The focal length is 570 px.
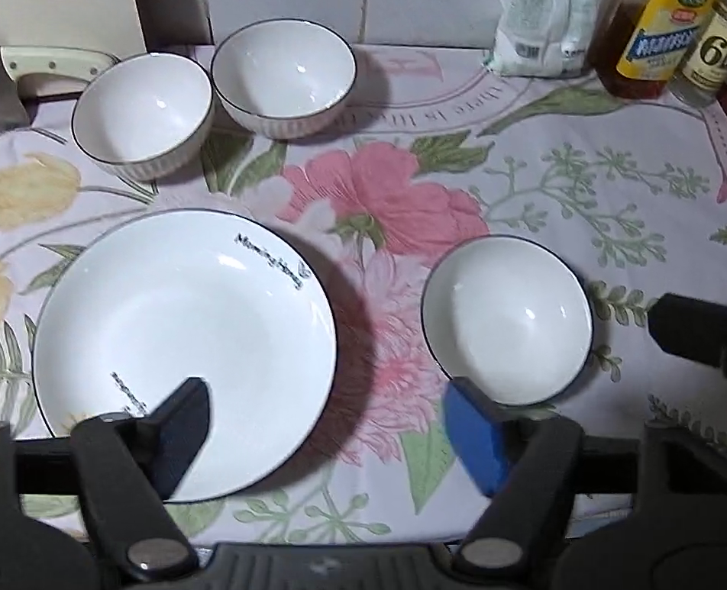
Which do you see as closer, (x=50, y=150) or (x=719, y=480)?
(x=719, y=480)

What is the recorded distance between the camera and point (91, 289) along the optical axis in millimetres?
365

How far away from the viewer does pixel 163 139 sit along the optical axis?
1.499 feet

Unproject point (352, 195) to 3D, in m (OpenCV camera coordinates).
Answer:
(-0.009, -0.080, 0.454)

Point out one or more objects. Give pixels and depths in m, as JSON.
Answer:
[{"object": "flowered cloth", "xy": [392, 197], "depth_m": 0.457}, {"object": "white packet", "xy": [545, 14], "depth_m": 0.455}, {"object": "plate", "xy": [186, 349], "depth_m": 0.373}]

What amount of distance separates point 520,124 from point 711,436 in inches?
12.82

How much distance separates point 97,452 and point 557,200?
0.451 meters

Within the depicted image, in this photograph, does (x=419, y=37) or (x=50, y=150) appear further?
(x=419, y=37)

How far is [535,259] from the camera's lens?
387mm

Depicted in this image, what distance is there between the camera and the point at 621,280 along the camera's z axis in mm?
445

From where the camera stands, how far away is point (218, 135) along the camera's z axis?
0.468 m

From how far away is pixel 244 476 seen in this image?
31.8 centimetres

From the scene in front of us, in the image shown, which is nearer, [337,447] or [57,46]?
[337,447]

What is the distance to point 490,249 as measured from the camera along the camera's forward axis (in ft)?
1.283

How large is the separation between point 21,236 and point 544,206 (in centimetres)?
44.6

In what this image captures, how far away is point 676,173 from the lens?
19.68 inches

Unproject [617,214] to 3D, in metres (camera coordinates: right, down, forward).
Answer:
(0.228, -0.069, 0.471)

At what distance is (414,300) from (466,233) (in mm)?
75
